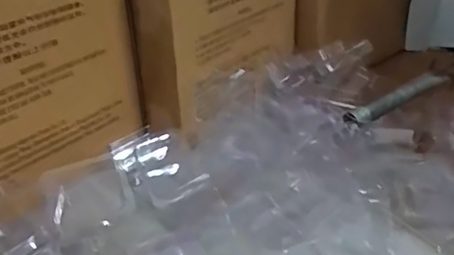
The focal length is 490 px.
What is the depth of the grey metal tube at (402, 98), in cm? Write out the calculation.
Endpoints: (350, 121), (443, 75)
Physical size: about 13.7 cm
Apparent size = sqrt((443 - 350)^2 + (121 - 75)^2) = 104 px
Distance = focal length * physical size / apparent size = 490 * 13.7 / 104 = 64.5 cm
